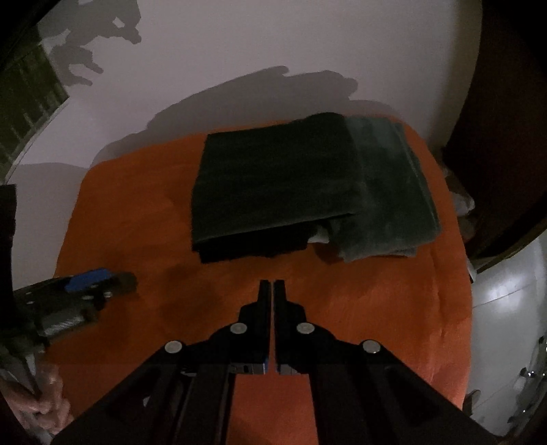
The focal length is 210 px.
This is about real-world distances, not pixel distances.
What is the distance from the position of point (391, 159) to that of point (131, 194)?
0.777 meters

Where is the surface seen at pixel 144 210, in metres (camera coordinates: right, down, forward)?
(-0.387, -0.060, 0.550)

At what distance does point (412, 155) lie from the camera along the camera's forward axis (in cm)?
42.8

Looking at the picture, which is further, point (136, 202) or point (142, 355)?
point (136, 202)

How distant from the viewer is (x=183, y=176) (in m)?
0.591

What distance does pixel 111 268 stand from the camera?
48.0 centimetres

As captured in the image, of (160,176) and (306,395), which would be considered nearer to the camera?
(306,395)

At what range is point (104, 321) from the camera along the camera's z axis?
0.409 metres

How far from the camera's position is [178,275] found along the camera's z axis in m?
0.451

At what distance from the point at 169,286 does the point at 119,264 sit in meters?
0.204

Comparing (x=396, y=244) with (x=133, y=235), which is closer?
(x=396, y=244)

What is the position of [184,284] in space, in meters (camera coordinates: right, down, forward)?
(-0.200, 0.122, 0.440)

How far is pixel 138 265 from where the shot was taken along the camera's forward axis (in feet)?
1.549

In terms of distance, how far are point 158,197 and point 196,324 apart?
15.22 inches

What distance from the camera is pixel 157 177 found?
1.981 feet

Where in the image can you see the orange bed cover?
[376, 308]

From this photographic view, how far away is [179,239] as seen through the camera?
497 mm

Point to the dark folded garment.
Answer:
(274, 185)

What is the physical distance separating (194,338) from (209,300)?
0.302ft

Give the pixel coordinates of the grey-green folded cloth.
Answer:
(393,192)
